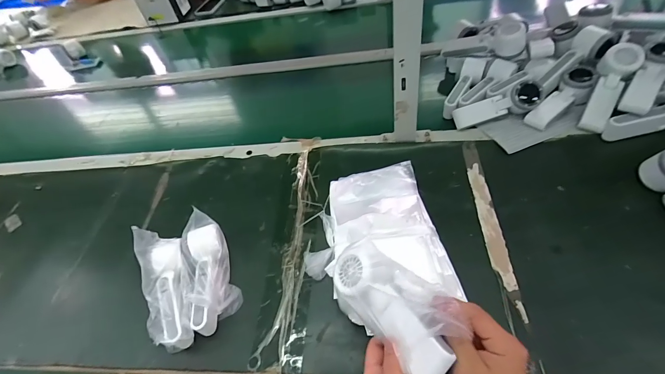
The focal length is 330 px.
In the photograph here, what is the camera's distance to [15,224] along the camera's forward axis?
2.214 feet

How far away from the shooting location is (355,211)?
0.492m

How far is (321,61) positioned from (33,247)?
2.504 ft

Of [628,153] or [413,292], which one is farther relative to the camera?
[628,153]

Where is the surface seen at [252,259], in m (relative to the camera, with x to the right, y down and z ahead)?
(-0.134, 0.121, 0.547)

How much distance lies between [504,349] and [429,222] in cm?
22.8

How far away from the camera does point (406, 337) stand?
0.301 metres

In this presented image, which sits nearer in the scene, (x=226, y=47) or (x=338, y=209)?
(x=338, y=209)

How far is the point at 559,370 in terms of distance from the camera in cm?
52.8

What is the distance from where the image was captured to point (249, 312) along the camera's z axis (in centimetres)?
49.0

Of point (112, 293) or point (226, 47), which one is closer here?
point (112, 293)

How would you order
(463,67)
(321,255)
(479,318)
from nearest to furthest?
(479,318) → (321,255) → (463,67)

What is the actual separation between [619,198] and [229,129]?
2243mm

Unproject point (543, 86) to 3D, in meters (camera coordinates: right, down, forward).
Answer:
(0.403, -0.191, 0.627)

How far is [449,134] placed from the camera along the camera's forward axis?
26.25 inches

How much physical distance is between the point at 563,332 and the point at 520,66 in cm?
51.1

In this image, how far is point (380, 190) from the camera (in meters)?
0.544

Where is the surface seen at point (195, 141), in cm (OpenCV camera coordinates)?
(-97.4, -32.4, 233.3)

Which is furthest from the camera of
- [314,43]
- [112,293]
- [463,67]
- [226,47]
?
[314,43]

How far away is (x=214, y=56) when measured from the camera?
166.9 centimetres

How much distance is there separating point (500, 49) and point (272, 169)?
1.759 ft

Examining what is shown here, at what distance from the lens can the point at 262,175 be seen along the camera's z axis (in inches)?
25.64

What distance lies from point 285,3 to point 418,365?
119.5cm
